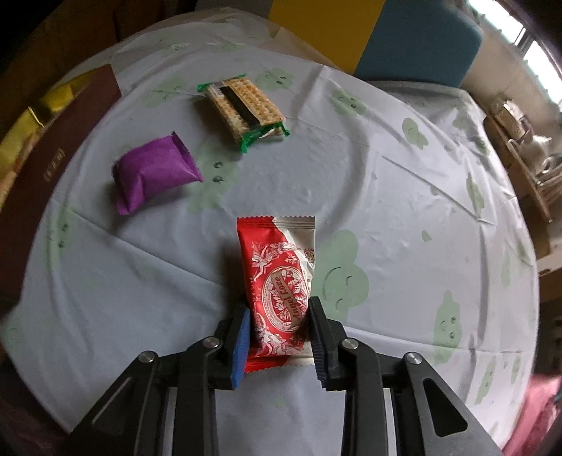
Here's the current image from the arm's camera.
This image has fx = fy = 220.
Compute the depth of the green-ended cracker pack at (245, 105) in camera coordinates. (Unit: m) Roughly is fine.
0.16 m
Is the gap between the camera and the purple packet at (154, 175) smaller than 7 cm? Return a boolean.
False
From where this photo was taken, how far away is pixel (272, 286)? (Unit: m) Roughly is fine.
0.11 m
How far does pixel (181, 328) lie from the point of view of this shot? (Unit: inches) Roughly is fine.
5 in
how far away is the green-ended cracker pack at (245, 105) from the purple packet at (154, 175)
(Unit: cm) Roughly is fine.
10 cm
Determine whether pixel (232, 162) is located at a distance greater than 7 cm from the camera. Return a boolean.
True
